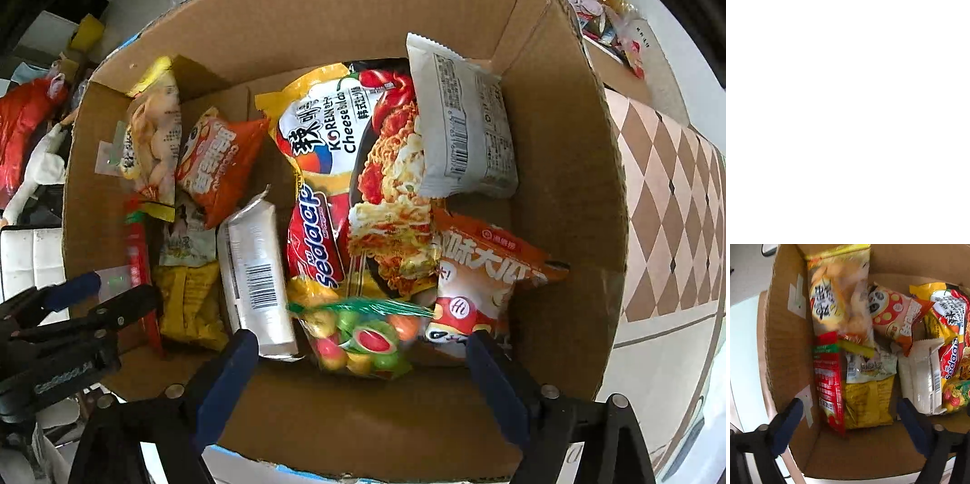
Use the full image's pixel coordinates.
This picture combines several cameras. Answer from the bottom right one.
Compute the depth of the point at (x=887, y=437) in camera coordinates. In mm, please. Approximately 154 millimeters
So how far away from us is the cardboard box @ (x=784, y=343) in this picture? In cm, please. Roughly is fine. Approximately 11 centimeters
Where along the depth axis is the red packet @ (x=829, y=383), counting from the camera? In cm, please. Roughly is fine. Approximately 15 centimeters
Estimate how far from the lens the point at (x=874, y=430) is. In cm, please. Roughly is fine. Approximately 17 centimeters
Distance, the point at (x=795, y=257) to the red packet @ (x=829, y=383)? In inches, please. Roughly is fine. Approximately 6 inches
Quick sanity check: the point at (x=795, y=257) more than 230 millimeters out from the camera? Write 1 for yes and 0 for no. 0
